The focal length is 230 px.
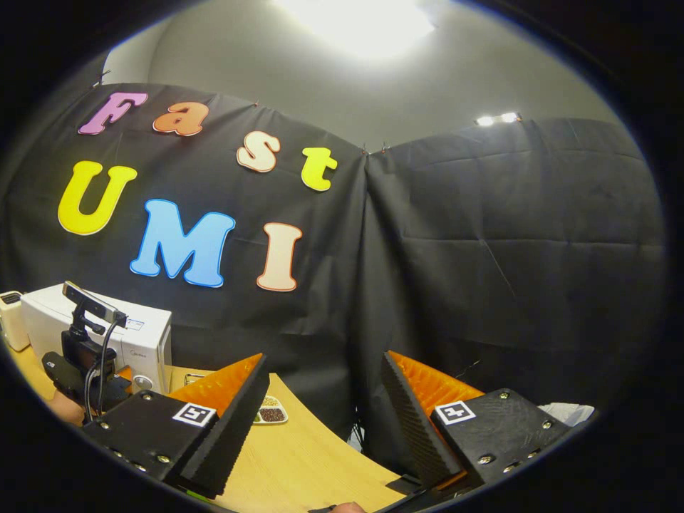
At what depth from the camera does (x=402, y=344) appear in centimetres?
80.4

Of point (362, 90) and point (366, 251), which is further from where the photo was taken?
point (362, 90)

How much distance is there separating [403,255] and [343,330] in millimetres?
451

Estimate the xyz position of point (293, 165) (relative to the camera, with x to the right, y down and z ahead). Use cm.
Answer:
(-22.1, -49.1, 98.5)

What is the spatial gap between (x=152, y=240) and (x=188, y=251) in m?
0.147

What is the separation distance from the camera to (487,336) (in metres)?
0.581

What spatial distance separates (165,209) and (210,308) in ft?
1.466

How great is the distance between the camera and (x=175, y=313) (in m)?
0.615

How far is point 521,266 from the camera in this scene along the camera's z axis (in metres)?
0.551

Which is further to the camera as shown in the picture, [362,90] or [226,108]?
[362,90]

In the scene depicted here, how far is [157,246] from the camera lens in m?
0.600

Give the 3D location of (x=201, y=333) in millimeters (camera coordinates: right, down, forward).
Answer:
(-500, 316, 663)

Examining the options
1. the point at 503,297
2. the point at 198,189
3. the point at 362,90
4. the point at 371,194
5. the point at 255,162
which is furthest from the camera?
the point at 362,90

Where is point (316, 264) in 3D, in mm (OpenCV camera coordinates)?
(-111, 41, 999)

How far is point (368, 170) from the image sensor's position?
1196mm

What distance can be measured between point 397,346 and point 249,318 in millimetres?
585

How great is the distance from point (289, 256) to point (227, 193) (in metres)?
0.391

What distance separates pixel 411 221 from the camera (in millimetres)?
910

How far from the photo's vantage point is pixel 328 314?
970 mm

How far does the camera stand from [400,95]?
147.0cm

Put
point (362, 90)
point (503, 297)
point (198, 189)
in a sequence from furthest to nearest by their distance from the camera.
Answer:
1. point (362, 90)
2. point (198, 189)
3. point (503, 297)

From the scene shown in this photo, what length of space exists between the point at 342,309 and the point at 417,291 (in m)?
0.345

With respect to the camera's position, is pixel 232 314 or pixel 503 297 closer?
pixel 503 297
